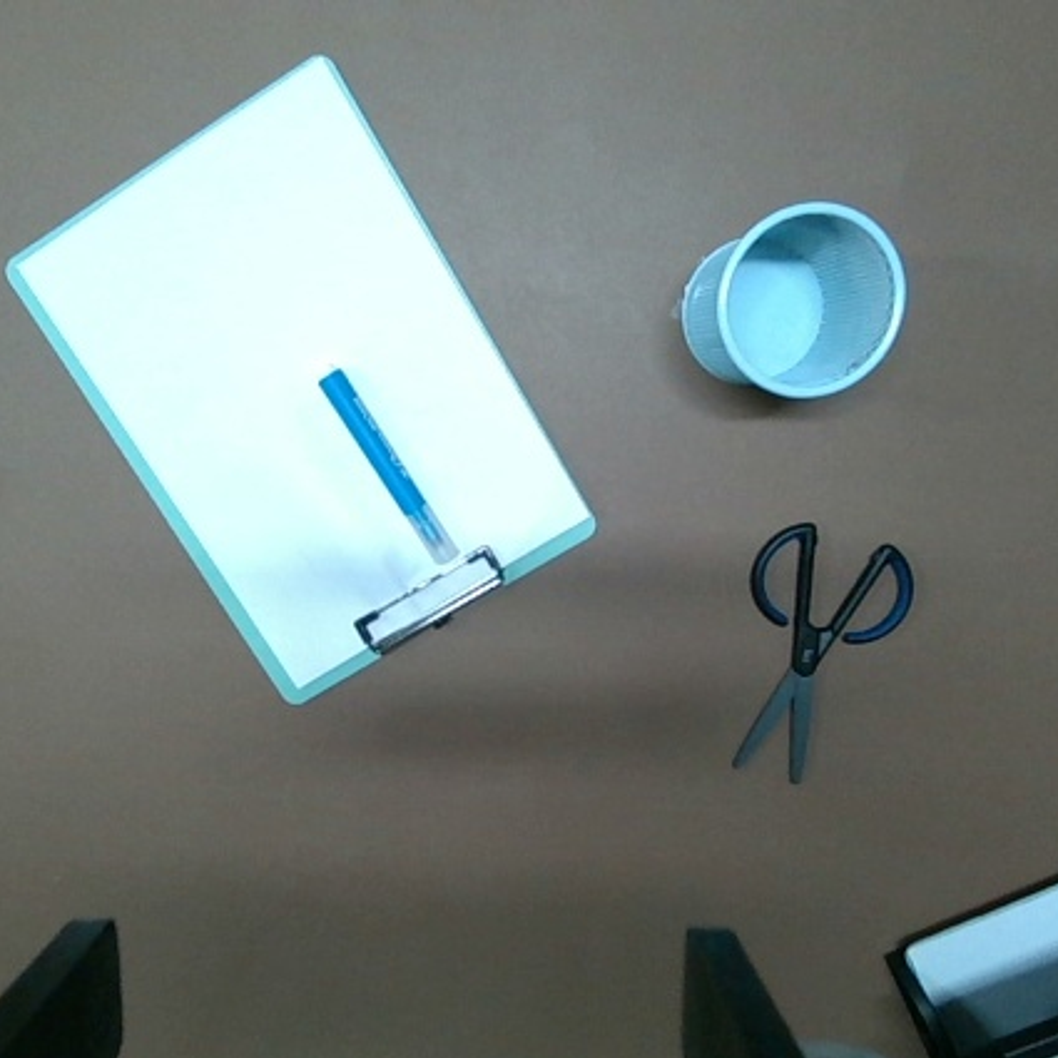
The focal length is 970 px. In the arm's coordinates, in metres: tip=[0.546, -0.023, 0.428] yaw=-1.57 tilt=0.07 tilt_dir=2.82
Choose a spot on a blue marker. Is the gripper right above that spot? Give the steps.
Blue marker: at (337, 387)
Where the gripper would land: (464, 573)
Offset right in the image ≈ -0.070 m
Offset up in the image ≈ 0.110 m
Image right, in the arm's axes = (cos(yaw), sin(yaw)) = (cos(-1.57), sin(-1.57)) = (0.001, -1.000)
Image up, in the arm's axes = (-sin(yaw), cos(yaw)) = (1.000, 0.001)
Move = offset right × image right + offset up × image up = -0.070 × (0.001, -1.000) + 0.110 × (1.000, 0.001) = (0.110, 0.070) m
New position = tip + move = (0.546, -0.023) + (0.110, 0.070) = (0.656, 0.047) m
Distance to move = √(0.110² + 0.070²) = 0.130 m
Lined up (within 0.02 m)? 0.130 ≥ 0.02, so no
